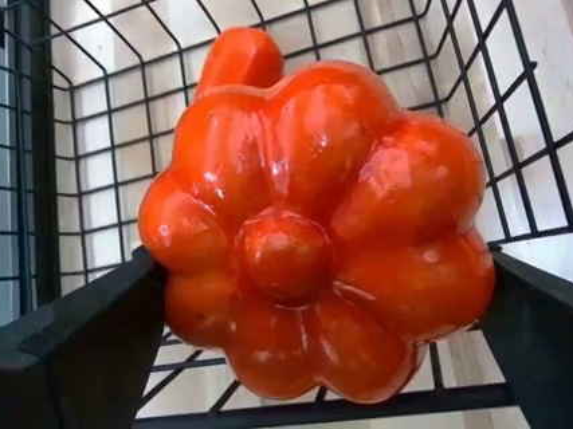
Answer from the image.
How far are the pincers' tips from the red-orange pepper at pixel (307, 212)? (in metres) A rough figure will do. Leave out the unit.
0.03
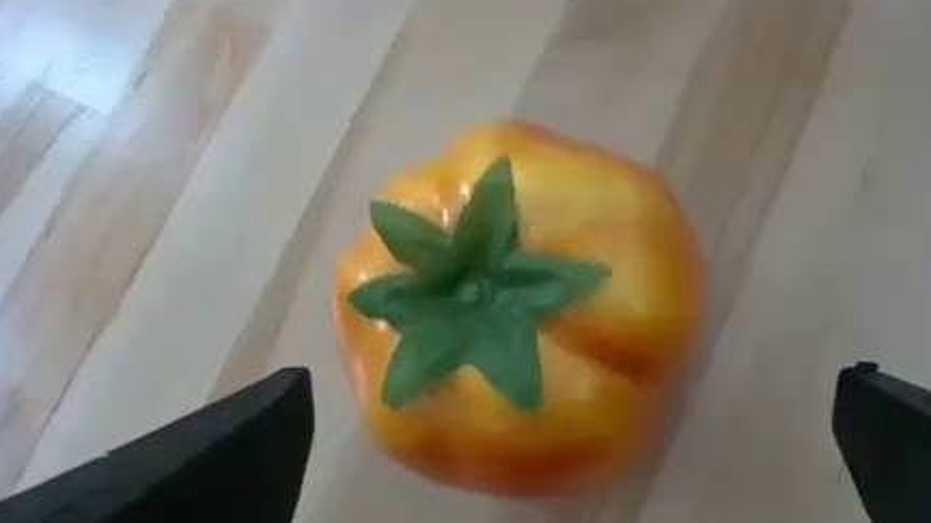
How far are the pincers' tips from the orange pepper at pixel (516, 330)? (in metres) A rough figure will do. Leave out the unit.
0.02
